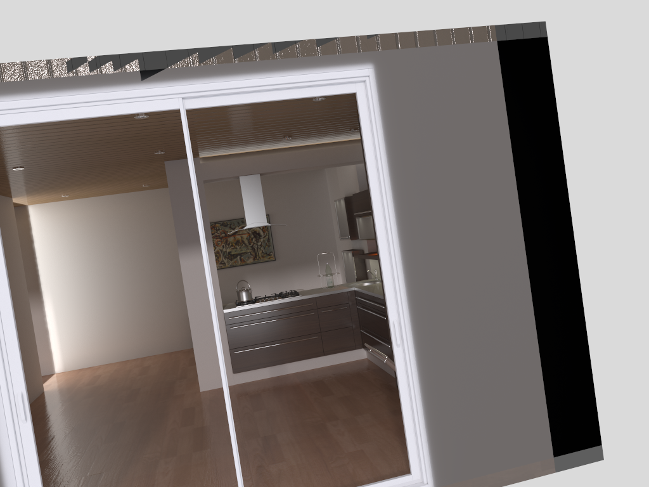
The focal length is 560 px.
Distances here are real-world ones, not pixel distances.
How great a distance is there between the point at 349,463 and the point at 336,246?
239 inches

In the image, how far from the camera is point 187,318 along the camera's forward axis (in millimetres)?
9373

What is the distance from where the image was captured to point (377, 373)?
245 inches

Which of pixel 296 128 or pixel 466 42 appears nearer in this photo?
pixel 466 42

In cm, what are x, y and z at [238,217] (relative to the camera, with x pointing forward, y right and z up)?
(955, -146, 44)

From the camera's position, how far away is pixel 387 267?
3465 mm

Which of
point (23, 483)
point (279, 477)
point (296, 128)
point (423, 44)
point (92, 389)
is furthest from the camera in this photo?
point (92, 389)

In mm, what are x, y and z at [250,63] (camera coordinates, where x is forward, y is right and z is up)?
(3233, -428, 1037)

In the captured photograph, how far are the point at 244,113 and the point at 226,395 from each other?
2.34 meters

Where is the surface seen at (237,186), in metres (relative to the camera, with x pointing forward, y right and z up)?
(9.54, -1.48, 0.96)

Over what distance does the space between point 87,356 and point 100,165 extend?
165 inches

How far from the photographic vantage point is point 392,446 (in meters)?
4.20

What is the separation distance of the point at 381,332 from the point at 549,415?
2501 mm

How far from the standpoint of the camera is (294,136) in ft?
19.9

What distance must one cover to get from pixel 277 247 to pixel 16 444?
682cm

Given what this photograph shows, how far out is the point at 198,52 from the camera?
3.17 m

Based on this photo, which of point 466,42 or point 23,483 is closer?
point 23,483

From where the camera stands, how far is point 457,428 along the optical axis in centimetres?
350

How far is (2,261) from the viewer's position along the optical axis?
9.81ft

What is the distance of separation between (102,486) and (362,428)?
205 centimetres

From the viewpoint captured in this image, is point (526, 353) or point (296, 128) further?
point (296, 128)

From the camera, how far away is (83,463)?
4782 mm

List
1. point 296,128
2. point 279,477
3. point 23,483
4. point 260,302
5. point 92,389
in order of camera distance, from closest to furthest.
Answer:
point 23,483, point 279,477, point 296,128, point 260,302, point 92,389
